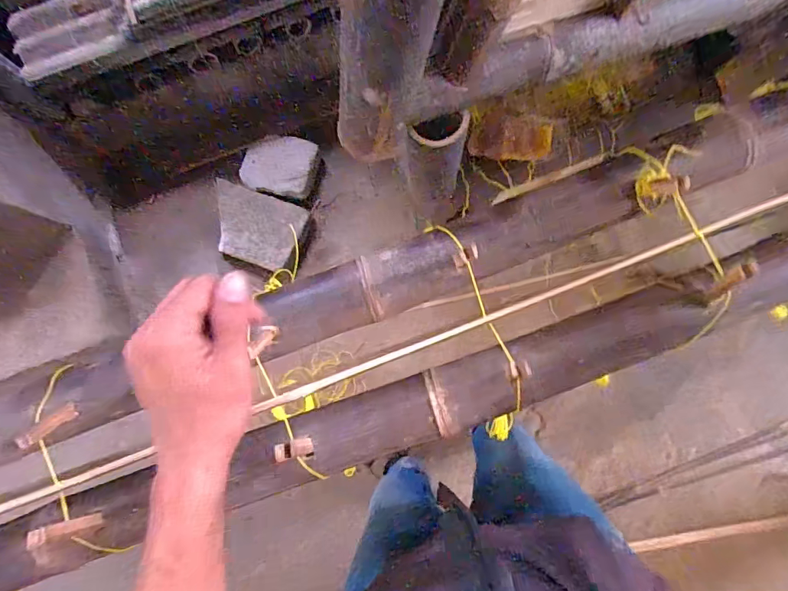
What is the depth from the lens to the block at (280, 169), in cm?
125.8
